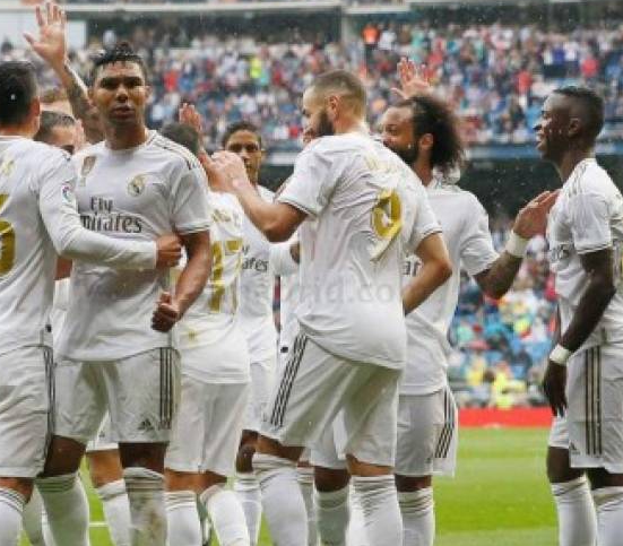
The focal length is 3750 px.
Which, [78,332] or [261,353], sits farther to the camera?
[261,353]

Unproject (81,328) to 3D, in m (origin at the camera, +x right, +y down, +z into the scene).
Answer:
(-0.92, 0.22, 14.99)

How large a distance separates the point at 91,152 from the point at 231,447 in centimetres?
341

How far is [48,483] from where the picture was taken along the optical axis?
50.3 feet

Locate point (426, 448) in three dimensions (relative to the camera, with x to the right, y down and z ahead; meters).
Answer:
(0.51, 0.78, 16.66)

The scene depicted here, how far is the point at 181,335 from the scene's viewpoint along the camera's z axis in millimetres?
18049

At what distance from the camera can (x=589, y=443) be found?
49.6 feet

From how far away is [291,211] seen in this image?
48.4 feet

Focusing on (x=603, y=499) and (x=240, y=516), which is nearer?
(x=603, y=499)

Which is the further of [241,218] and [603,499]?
[241,218]

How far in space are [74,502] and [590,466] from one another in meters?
2.15

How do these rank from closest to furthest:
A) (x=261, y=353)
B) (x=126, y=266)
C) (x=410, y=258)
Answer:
(x=126, y=266) < (x=410, y=258) < (x=261, y=353)

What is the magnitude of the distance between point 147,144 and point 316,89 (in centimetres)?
85

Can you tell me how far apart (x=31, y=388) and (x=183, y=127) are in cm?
265

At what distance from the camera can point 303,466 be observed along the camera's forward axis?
18.8 metres

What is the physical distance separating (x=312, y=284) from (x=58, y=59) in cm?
181

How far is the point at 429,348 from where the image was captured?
16849mm

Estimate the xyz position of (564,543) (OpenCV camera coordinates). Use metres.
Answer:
(1.09, 1.16, 16.12)

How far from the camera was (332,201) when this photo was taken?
15023mm

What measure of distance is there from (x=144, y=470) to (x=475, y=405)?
6239cm

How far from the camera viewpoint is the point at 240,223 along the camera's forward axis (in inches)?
738

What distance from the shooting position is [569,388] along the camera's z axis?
50.2 ft

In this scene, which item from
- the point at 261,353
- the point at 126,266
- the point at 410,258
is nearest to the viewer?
the point at 126,266
